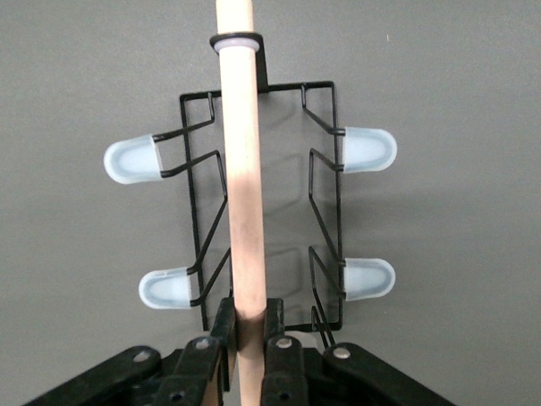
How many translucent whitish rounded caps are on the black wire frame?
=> There are four translucent caps.
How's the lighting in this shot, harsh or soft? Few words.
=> Soft, with faint shadows
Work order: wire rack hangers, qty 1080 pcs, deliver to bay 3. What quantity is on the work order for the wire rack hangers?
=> 1080 pcs
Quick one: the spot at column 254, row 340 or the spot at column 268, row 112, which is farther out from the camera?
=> the spot at column 268, row 112
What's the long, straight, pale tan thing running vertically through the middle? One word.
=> Rod
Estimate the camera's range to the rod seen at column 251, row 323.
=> 5.6 inches
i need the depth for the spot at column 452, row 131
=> 11.8 inches
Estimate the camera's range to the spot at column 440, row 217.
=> 12.3 inches
